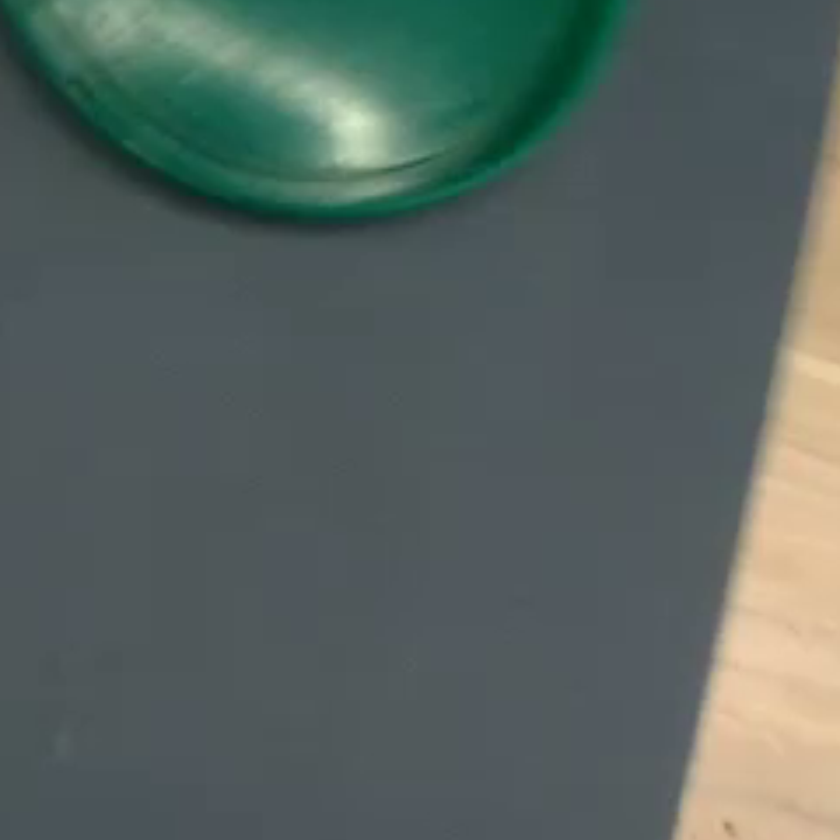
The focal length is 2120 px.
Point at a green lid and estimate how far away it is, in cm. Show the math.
Location: (309, 36)
Endpoints: (22, 38), (610, 38)
Span in pixels = 610 - 22 = 588 px
Actual span ≈ 7.9 cm
Distance from the camera = focal length * actual span / span in pixels = 2120 * 7.9 / 588 = 28.5 cm
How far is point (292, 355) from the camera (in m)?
0.28
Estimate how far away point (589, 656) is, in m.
0.28
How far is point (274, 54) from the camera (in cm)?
27.7
